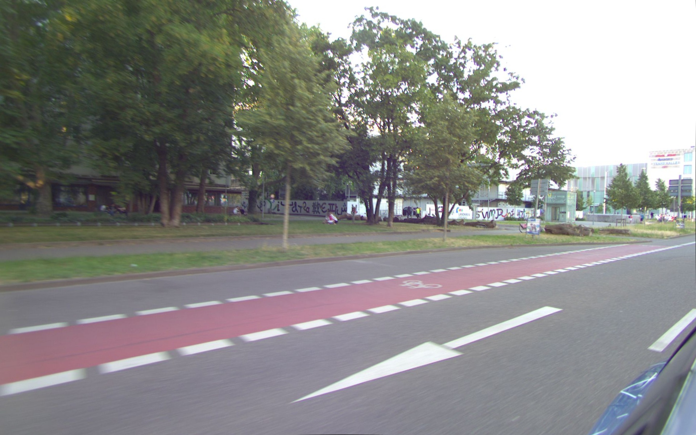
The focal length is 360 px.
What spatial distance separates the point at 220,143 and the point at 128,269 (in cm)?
861

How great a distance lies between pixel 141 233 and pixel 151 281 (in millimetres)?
7460

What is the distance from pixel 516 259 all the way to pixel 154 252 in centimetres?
1150

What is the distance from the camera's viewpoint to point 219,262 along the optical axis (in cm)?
954

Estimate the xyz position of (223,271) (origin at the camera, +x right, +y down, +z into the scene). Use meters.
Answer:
(-3.01, 1.41, 9.06)

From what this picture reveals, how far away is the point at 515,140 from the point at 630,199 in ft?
59.8

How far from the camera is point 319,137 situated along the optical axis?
11.8 meters

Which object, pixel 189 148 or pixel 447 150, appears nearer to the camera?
pixel 189 148

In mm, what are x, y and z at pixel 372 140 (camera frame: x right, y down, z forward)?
(1792, -4415, 22548)

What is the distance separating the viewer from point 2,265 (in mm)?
8219

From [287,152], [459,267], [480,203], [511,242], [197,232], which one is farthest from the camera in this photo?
[480,203]

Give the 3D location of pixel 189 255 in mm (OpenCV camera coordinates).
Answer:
(-4550, 1201, 10602)

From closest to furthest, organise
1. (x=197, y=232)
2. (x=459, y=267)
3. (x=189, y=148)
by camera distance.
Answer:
1. (x=459, y=267)
2. (x=189, y=148)
3. (x=197, y=232)

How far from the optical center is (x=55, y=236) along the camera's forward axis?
12.4 metres

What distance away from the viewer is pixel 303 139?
11.1 m

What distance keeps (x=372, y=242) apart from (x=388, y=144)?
7264 mm

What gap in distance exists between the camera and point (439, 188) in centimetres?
1893

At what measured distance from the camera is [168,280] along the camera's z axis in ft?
25.7

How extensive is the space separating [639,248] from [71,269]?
70.7 ft

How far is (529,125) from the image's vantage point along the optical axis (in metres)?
27.1

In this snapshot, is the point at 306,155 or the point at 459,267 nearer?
the point at 459,267

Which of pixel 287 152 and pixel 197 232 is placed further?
pixel 197 232

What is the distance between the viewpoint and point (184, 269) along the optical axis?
343 inches
